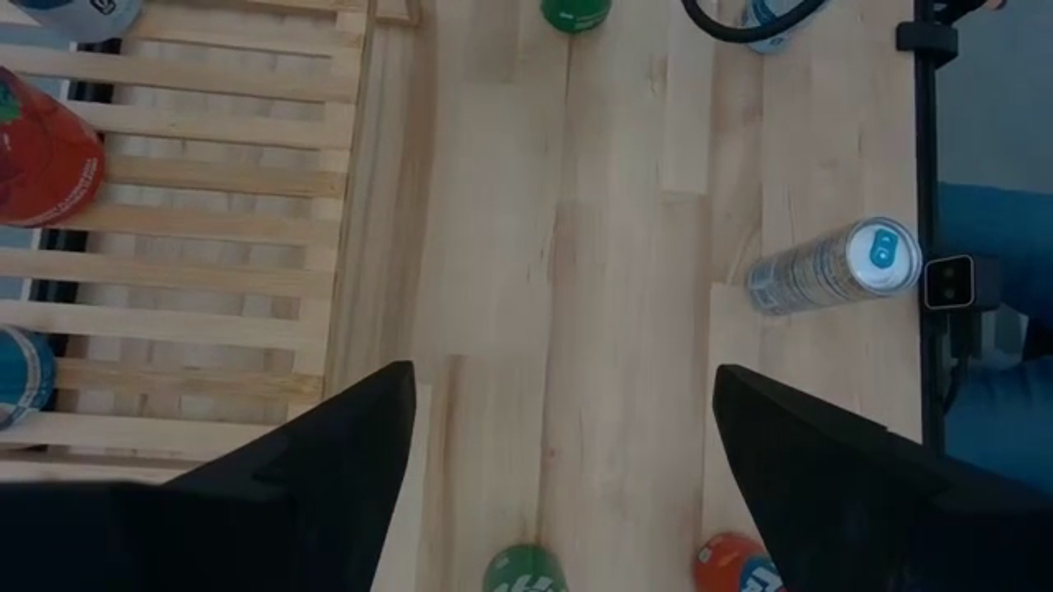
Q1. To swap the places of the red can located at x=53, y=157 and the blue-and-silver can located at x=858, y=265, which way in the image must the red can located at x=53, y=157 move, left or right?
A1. right

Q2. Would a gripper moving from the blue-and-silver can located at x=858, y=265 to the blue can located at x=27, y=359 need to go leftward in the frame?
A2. yes

